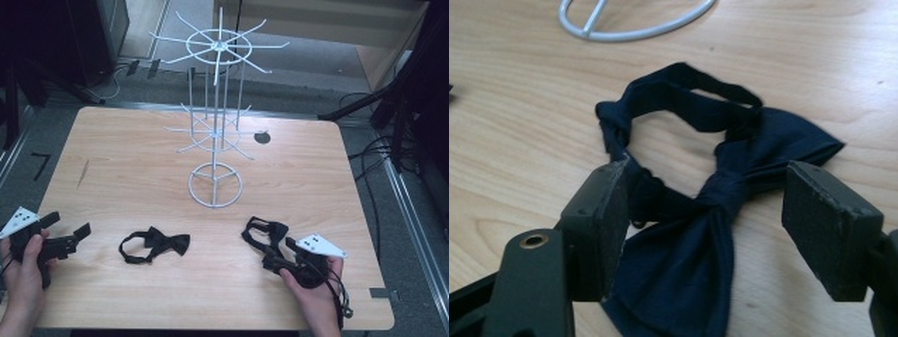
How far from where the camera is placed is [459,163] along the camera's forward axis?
17.2 centimetres

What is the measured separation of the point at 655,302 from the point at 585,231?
3.7 cm

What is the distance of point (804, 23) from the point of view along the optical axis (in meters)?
0.20

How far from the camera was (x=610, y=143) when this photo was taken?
0.455 feet

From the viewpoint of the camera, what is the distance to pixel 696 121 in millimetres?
145

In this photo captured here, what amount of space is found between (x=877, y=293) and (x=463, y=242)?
0.16 metres

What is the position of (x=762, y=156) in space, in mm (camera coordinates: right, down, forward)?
(35, -5, 117)

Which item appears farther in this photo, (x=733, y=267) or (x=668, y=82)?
(x=668, y=82)

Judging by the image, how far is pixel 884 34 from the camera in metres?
0.18

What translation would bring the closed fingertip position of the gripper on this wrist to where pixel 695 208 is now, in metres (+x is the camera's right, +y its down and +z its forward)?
(-0.005, 0.007, -0.013)

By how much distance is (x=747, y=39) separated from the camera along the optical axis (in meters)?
0.20

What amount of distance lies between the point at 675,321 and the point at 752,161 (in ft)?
0.20

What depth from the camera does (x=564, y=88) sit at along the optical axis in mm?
197

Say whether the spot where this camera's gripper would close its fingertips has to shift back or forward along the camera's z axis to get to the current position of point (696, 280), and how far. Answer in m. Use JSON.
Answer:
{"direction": "back", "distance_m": 0.019}

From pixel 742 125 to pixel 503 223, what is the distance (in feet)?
0.39

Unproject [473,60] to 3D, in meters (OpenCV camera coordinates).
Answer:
(-0.154, -0.083, 0.238)

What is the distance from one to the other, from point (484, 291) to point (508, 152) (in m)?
0.12

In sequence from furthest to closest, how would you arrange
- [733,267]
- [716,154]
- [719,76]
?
1. [719,76]
2. [716,154]
3. [733,267]

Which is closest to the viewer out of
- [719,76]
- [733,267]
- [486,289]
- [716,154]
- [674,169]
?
[486,289]

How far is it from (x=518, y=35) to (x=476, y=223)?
0.565ft

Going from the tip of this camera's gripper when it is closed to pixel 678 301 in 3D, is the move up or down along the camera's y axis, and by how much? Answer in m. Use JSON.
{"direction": "down", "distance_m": 0.033}

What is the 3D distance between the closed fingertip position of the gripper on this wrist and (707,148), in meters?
0.04

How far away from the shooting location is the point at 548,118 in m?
0.18

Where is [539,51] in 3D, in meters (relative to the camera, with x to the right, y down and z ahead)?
(-0.100, -0.088, 0.230)

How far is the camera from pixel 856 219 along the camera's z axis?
0.214 feet

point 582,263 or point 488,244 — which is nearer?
point 582,263

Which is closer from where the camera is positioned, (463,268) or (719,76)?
(463,268)
